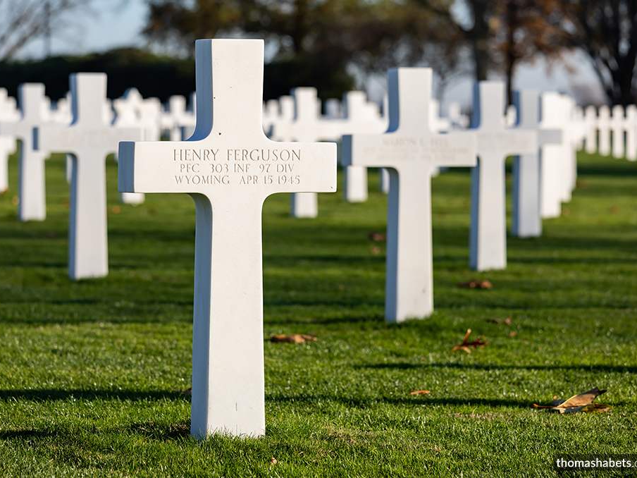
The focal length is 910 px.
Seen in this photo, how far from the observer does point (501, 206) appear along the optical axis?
922 centimetres

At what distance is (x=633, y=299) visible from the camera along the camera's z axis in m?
7.82

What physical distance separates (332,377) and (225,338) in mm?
1382

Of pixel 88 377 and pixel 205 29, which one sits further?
pixel 205 29

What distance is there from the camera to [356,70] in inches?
1902

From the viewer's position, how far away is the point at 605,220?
13595 mm

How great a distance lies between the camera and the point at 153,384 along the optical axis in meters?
5.09

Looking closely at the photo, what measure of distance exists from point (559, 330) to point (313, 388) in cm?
238

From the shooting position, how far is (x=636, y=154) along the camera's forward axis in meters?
32.3

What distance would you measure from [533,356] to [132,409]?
266 cm

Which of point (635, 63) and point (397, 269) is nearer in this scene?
point (397, 269)

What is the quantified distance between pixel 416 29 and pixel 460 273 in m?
39.7

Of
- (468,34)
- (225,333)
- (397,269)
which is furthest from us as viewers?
(468,34)

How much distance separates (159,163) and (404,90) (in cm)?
341

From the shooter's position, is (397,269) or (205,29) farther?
(205,29)

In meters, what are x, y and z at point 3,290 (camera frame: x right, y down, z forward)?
(-2.71, 0.44, 7.79)

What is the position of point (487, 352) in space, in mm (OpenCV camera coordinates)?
(1110, 745, 5994)

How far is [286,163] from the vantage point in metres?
4.21

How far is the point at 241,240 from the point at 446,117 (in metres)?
19.0

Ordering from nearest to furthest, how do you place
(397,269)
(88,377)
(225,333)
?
(225,333) → (88,377) → (397,269)

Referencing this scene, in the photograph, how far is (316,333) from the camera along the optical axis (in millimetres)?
6551

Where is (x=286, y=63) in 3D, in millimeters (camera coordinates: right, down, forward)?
(-1301, -7129, 36985)

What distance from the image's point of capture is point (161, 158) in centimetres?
401
